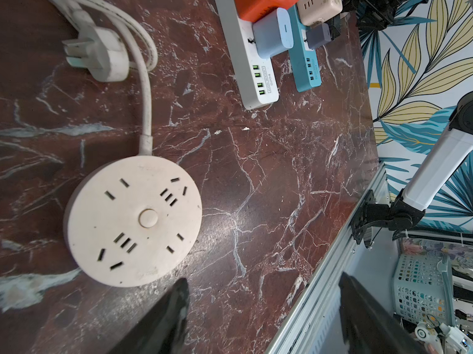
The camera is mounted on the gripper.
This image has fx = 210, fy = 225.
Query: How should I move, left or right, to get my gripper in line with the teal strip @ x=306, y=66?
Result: right
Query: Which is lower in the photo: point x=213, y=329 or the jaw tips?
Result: point x=213, y=329
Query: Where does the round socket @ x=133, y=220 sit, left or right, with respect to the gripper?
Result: left
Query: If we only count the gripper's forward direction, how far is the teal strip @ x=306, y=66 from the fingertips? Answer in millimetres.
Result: 357 millimetres
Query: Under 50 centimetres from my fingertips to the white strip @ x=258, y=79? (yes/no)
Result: yes
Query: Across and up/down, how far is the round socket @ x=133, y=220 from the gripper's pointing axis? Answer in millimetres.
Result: left by 106 millimetres, down by 22 millimetres
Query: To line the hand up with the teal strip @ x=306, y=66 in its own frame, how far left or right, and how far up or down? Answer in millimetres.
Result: right by 76 millimetres, up by 71 millimetres
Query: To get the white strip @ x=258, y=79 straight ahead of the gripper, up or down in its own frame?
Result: up
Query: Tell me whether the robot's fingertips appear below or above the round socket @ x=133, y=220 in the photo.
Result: below
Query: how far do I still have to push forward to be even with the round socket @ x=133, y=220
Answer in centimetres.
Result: 6.9 centimetres
